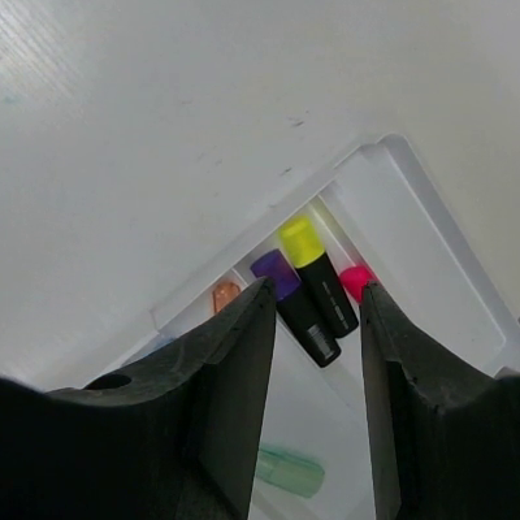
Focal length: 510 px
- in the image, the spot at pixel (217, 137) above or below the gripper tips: above
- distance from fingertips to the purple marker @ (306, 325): 25.2cm
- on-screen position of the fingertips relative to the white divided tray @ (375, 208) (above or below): below
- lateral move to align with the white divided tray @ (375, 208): 3.6cm right
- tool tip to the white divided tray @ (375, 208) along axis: 20.1cm
